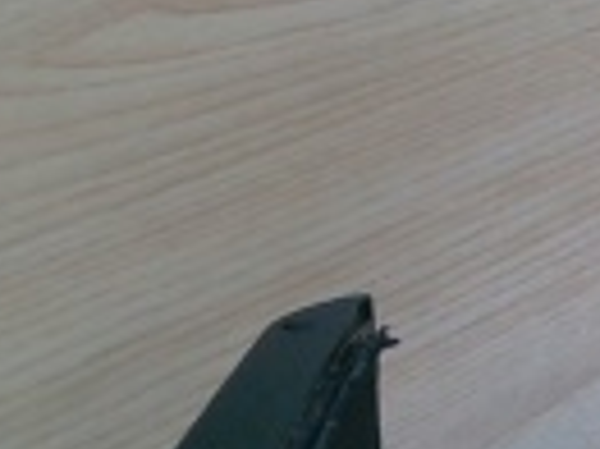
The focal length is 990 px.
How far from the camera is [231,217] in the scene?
0.550ft

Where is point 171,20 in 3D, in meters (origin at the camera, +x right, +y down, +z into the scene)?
(-0.021, -0.036, 0.191)

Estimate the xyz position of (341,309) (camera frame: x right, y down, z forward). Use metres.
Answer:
(0.004, 0.008, 0.098)

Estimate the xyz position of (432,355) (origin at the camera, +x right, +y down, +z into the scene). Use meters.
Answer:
(0.020, 0.020, 0.148)

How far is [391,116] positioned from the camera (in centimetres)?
17.3

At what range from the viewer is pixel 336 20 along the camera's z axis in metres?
0.185

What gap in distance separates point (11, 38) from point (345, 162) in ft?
0.219

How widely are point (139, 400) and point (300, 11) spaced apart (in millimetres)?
77

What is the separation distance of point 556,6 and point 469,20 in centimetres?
1.6

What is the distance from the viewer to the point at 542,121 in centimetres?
16.7

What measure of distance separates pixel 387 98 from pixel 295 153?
19 mm

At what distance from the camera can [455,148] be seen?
16.7 cm

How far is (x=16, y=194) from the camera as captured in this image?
17.7 cm

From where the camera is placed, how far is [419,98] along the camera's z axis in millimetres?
174

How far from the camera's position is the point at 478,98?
0.171 m

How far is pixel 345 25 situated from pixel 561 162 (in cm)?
4.8

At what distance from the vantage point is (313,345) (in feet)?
0.296
